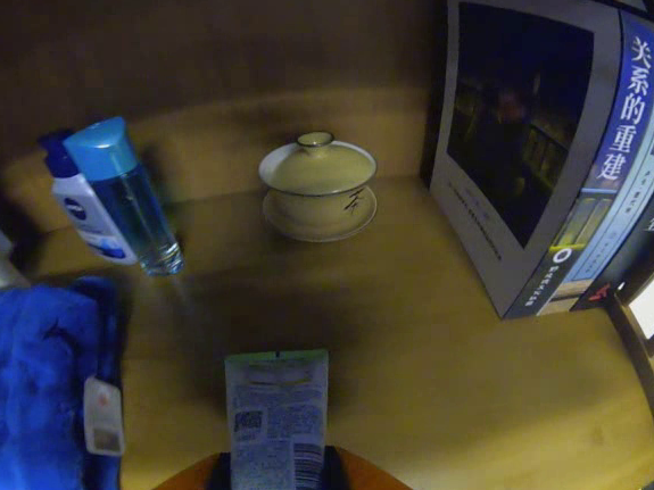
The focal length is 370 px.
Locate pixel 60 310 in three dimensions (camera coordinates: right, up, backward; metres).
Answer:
(-0.155, -0.038, -0.175)

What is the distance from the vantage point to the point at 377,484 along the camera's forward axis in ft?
0.33

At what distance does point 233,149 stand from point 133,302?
177 mm

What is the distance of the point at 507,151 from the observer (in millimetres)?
210

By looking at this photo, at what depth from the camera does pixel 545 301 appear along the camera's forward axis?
230 mm

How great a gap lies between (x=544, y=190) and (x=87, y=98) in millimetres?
344

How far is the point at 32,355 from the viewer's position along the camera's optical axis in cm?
15.4

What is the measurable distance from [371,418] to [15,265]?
15.96 inches

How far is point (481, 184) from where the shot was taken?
0.25m

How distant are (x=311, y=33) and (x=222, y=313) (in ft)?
0.85

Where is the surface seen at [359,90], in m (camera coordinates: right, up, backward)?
(0.032, 0.154, -0.295)

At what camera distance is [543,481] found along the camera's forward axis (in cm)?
15.2

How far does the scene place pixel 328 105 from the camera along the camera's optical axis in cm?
30.3

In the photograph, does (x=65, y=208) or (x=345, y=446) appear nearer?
(x=345, y=446)

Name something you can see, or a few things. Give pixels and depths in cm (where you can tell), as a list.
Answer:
- white tube [276, 422]
- blue towel [6, 422]: 12.8 cm

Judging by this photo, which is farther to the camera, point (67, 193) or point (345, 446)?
point (67, 193)

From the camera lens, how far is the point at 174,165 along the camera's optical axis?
0.33 metres

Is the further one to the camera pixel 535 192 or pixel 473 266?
pixel 473 266
